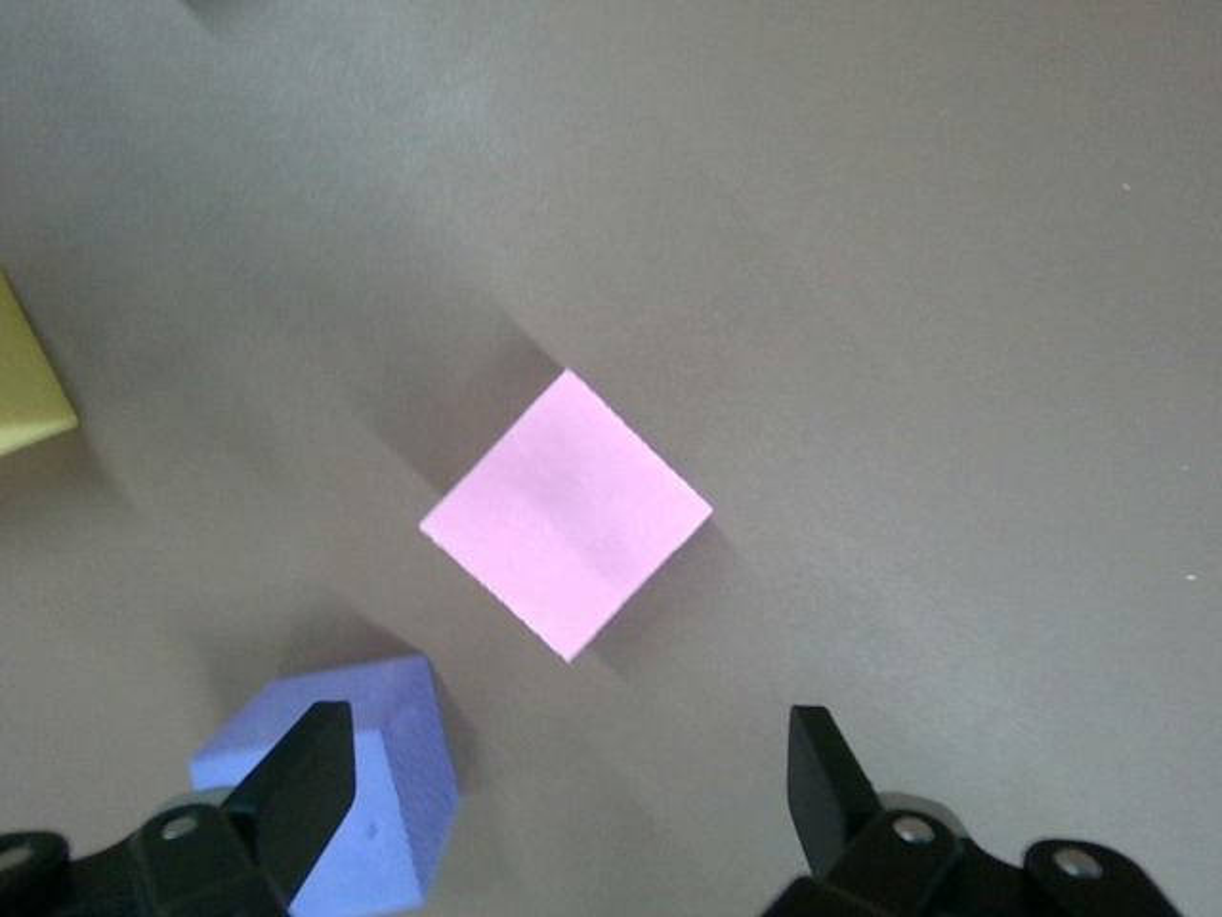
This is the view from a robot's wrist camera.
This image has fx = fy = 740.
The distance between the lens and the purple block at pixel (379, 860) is 22 centimeters.
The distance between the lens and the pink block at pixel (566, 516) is 21 centimeters.
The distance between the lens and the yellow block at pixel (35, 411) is 25 centimeters.
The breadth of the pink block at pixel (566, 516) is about 6 centimeters.
